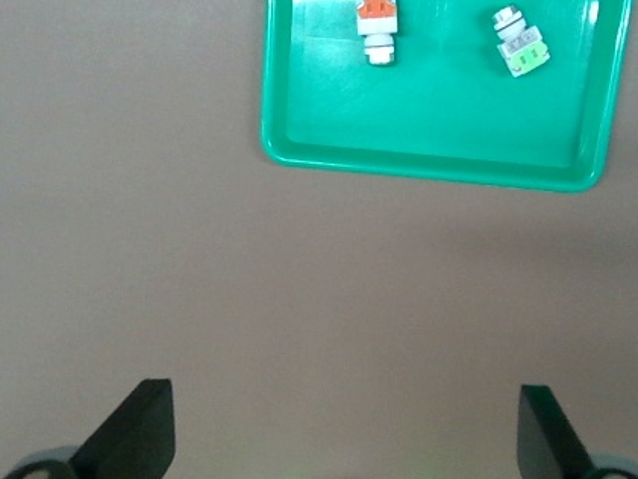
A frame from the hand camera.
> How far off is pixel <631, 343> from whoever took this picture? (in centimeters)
62.0 centimeters
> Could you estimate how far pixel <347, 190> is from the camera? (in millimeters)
610 millimeters
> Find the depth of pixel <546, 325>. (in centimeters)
62.7 centimeters
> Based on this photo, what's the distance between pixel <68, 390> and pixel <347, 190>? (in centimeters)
41.1 centimeters
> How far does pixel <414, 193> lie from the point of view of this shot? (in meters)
0.602 meters
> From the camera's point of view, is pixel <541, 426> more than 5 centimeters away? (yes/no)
yes
